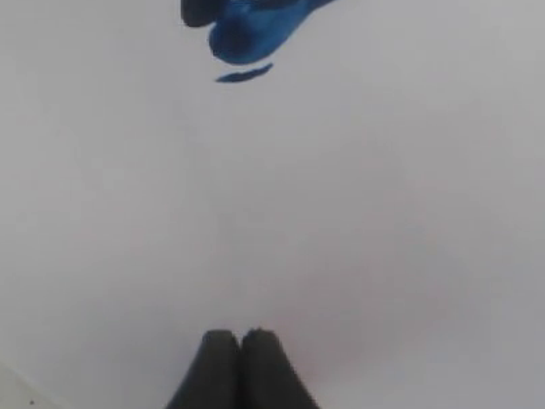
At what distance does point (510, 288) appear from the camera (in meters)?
0.153

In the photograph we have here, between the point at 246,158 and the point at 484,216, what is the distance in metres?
0.056

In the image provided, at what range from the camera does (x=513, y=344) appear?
0.502 feet

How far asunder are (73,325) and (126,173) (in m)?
0.030

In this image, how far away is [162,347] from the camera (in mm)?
127

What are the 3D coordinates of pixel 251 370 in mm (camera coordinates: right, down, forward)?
(-3, 25, 99)

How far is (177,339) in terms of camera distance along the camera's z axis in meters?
0.128

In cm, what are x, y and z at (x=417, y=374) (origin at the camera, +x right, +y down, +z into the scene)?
(3.1, 3.6, 14.5)

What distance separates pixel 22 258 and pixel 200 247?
0.033m

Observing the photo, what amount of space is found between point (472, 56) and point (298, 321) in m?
0.069

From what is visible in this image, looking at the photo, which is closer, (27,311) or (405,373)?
(27,311)

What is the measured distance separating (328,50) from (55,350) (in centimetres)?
7.9

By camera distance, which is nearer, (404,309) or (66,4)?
(66,4)

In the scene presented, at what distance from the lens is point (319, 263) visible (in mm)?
137

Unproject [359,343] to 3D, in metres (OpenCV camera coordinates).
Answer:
(0.018, 0.029, 0.141)

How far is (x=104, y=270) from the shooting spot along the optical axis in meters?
0.123

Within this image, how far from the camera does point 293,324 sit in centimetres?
13.6

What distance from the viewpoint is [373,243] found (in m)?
0.141

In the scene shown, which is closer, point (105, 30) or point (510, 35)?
point (105, 30)

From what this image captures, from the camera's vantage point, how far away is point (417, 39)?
14.4 centimetres
